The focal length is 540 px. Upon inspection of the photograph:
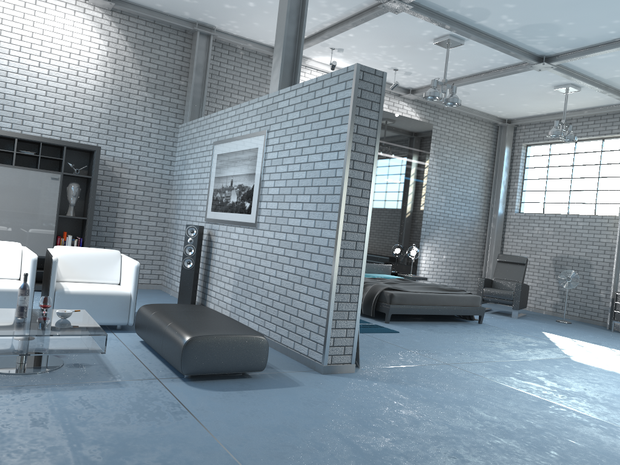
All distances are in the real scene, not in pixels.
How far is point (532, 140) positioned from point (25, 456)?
36.6 ft

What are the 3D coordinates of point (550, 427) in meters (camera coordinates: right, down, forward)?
(1.60, 1.30, 3.59)

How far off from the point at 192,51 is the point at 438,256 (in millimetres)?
6277

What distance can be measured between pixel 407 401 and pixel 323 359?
77 cm

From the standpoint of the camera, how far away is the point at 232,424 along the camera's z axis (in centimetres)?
301

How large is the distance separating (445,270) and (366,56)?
4905 mm

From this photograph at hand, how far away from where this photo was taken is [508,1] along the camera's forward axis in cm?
617

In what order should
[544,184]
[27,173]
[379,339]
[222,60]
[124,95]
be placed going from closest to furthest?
[379,339] < [27,173] < [124,95] < [222,60] < [544,184]

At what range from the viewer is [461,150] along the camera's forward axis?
37.0 ft

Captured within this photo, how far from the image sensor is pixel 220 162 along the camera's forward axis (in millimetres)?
6512

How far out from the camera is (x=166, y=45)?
794 cm

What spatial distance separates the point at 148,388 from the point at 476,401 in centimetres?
236

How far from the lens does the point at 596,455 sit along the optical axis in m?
3.16

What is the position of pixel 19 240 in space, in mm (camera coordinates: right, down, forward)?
(-3552, 100, 6569)

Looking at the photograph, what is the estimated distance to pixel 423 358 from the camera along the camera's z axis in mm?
5316

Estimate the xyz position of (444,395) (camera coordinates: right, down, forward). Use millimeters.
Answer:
(1014, 1234, 4060)

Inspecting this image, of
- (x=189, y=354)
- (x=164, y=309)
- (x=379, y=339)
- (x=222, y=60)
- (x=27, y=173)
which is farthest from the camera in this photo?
(x=222, y=60)

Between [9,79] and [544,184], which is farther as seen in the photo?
[544,184]

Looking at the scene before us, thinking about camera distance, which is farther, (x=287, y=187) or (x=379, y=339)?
(x=379, y=339)

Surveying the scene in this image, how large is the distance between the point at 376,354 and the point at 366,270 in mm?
4581

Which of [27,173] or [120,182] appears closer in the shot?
[27,173]

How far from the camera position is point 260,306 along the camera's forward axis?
5322 millimetres

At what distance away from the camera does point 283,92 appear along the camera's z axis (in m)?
5.32
